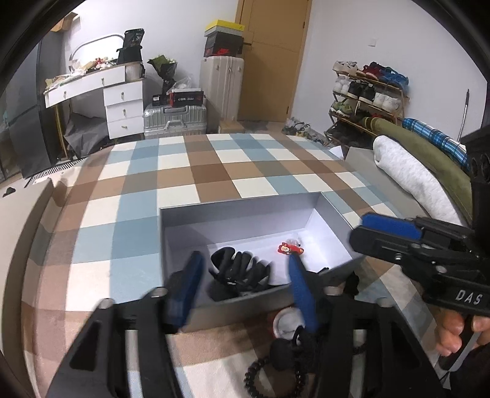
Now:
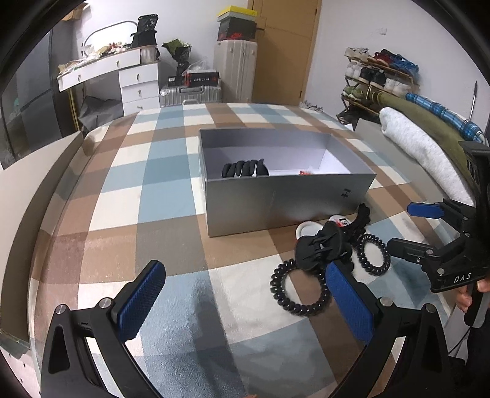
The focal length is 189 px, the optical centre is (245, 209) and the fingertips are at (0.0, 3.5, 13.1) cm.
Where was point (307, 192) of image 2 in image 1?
[286, 290]
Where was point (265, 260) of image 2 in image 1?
[239, 357]
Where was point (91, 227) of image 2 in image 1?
[67, 307]
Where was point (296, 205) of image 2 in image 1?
[272, 301]
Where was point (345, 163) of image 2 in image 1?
[333, 225]
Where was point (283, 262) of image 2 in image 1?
[257, 360]
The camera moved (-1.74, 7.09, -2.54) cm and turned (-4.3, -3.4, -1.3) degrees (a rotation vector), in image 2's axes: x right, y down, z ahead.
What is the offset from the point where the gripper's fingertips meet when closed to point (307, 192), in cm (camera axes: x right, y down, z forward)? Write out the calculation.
Match in image 1: (286, 290)
Lens distortion: too large to triangulate
Depth: about 15.8 cm
Right of the camera: about 5.4 cm
Down from the camera: about -1.5 cm
Offset = (right, down, depth) - fingertips = (5.4, -1.5, 15.8) - (0.0, 3.5, 13.1) = (5.4, -5.0, 2.7) cm
If I closed now, would that point be between the fingertips? no
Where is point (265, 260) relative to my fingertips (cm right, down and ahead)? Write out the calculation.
Match in image 1: (239, 357)
Lens distortion: too large to triangulate
Depth: about 15.9 cm
Right of the camera = (x - centre x) * depth / focal length = (265 - 245) * 15.9 / 189 = 1.7 cm
Down from the camera = (y - centre y) * depth / focal length = (260 - 209) * 15.9 / 189 = 4.3 cm
Offset = (right, down, depth) - fingertips = (1.7, 4.3, 15.9) - (0.0, 3.5, 13.1) = (1.7, 0.8, 2.8) cm
If I closed now, would that point be between the fingertips? no
